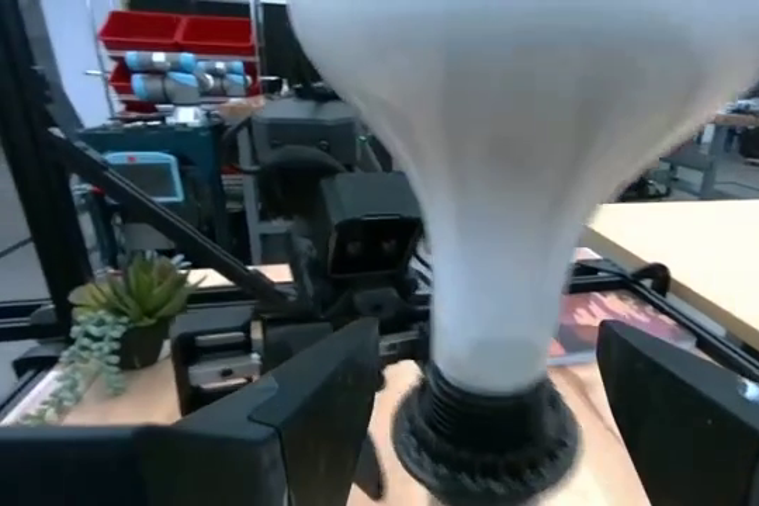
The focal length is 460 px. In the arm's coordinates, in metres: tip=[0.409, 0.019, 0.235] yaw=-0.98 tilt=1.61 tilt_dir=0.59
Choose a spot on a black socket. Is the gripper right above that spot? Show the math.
Black socket: at (485, 430)
Where the gripper would land: (491, 439)
Offset right in the picture ≈ -0.001 m
Offset up in the picture ≈ 0.004 m
Picture right, in the arm's axes = (cos(yaw), sin(yaw)) = (cos(-0.98), sin(-0.98)) = (0.557, -0.830)
Picture up, in the arm's axes = (-sin(yaw), cos(yaw)) = (0.830, 0.557)
Move = offset right · picture right + offset up · picture up = -0.001 · (0.557, -0.830) + 0.004 · (0.830, 0.557) = (0.003, 0.003) m
Goal = tip + move = (0.409, 0.019) + (0.003, 0.003) = (0.412, 0.022) m
Distance to move = √(0.003² + 0.003²) = 0.004 m
Lined up (within 0.02 m)? 0.004 < 0.02, so yes
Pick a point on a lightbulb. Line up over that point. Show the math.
Lightbulb: at (523, 183)
Where the gripper would land: (491, 439)
Offset right in the picture ≈ 0.005 m
Offset up in the picture ≈ -0.009 m (measured in the arm's xy plane; from this camera angle, the point appears above the landing spot)
Picture right, in the arm's axes = (cos(yaw), sin(yaw)) = (cos(-0.98), sin(-0.98)) = (0.557, -0.830)
Picture up, in the arm's axes = (-sin(yaw), cos(yaw)) = (0.830, 0.557)
Move = offset right · picture right + offset up · picture up = 0.005 · (0.557, -0.830) + (-0.009) · (0.830, 0.557) = (-0.005, -0.009) m
Goal = tip + move = (0.409, 0.019) + (-0.005, -0.009) = (0.404, 0.010) m
Distance to move = √((-0.005)² + (-0.009)²) = 0.010 m
Lined up before the move (within 0.02 m)? 0.010 < 0.02, so yes
